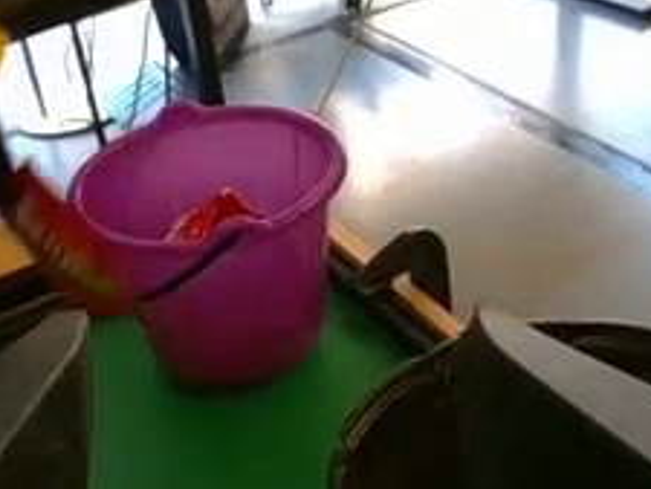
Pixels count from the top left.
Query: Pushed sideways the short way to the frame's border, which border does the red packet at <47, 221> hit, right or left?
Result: left
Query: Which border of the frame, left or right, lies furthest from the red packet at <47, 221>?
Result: right
